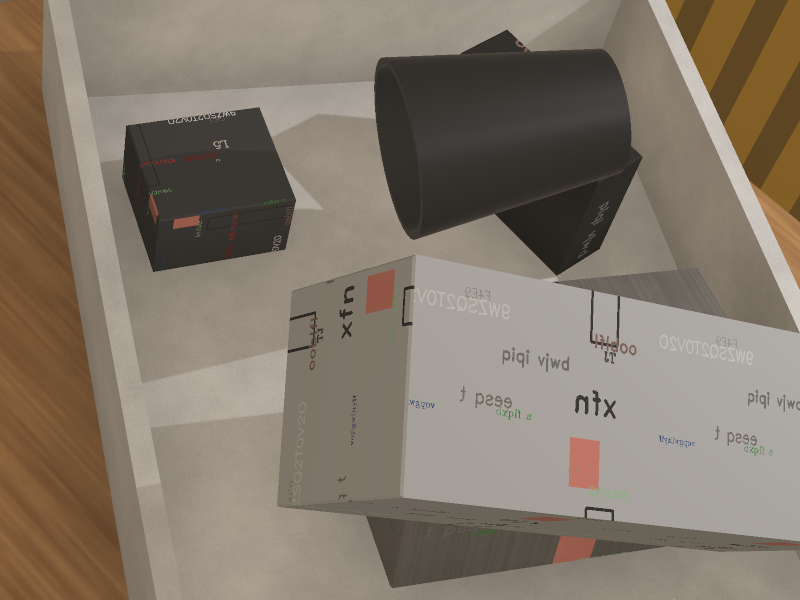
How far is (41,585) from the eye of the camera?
0.650 meters

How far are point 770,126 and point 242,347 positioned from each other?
0.472m

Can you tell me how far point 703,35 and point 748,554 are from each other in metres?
0.448

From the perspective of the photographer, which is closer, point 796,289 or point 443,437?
point 443,437

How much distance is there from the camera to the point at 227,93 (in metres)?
0.818

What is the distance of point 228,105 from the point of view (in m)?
0.813

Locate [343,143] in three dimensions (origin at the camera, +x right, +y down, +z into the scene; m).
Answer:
(-0.028, -0.078, 0.813)

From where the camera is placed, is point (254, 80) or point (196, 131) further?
point (254, 80)

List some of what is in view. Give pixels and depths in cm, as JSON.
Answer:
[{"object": "box", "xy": [539, 410], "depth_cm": 52.4}]

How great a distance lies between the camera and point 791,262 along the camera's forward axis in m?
0.827

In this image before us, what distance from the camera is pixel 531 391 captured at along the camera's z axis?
0.523 meters

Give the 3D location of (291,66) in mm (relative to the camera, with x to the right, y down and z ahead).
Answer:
(-54, -117, 817)

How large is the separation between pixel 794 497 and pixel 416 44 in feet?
1.124

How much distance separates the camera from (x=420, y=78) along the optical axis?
0.676 meters

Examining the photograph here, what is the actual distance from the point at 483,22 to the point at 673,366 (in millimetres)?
317

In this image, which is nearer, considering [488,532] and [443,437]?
[443,437]

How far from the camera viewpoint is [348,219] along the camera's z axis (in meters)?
0.785

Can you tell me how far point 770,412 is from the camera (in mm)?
581
